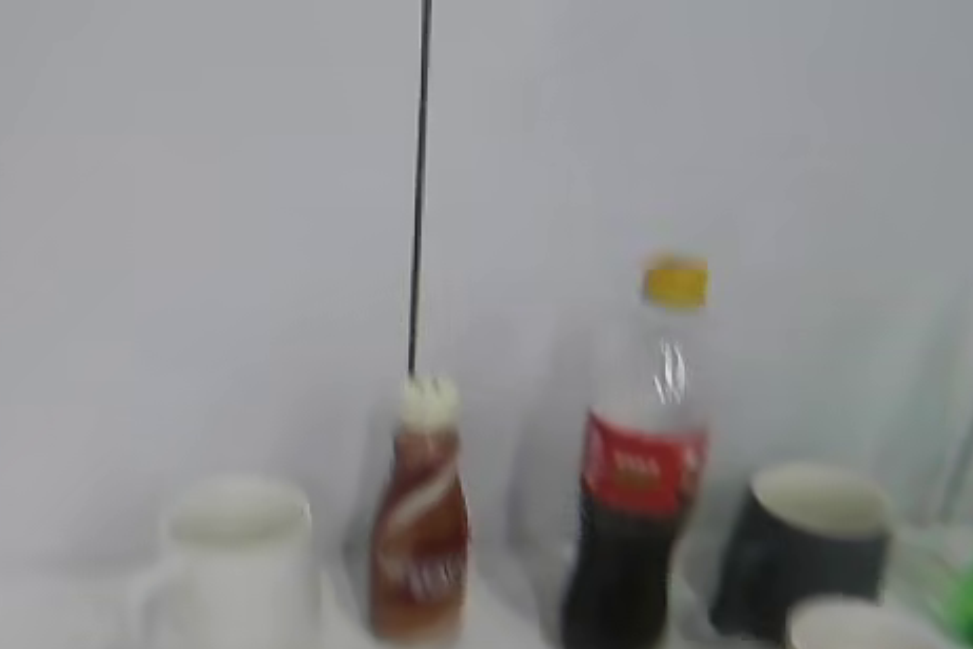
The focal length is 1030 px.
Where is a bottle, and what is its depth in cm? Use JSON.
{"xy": [645, 443], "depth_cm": 51.2}
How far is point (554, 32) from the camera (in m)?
0.547
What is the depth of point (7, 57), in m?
0.514
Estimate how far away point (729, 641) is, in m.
0.621
